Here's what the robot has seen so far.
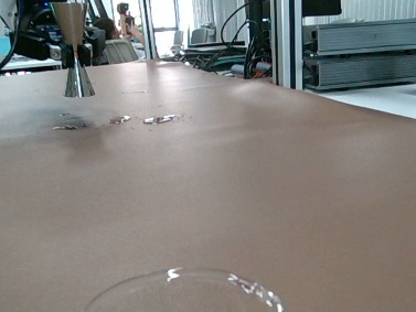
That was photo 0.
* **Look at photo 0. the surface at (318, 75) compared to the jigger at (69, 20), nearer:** The jigger at (69, 20).
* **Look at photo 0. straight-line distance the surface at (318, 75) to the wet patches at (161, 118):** 35 cm.
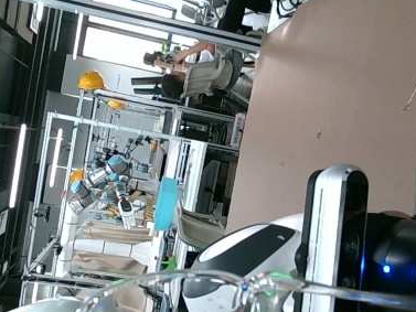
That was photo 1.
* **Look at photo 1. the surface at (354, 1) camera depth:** 77 cm.
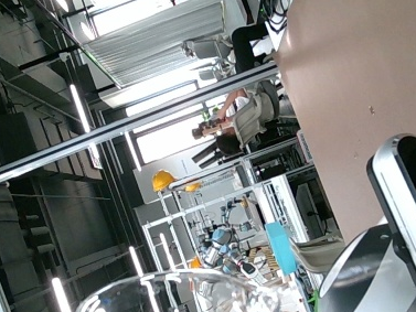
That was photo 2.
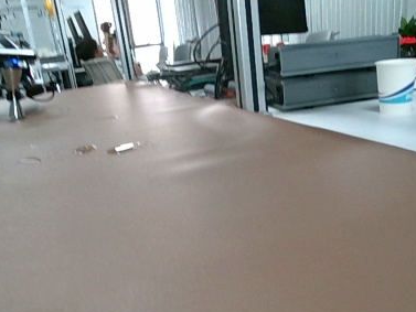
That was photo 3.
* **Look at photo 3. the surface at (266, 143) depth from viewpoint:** 56 cm.
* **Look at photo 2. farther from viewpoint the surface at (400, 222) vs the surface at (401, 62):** The surface at (401, 62).
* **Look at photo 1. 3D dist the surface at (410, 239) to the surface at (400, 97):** 38 cm.
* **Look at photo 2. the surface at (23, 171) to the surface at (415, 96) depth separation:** 87 cm.
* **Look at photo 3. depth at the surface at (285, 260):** 27 cm.
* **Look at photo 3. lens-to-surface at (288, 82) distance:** 83 cm.
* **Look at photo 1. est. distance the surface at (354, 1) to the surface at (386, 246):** 64 cm.
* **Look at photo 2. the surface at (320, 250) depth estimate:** 189 cm.
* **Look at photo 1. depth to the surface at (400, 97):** 57 cm.
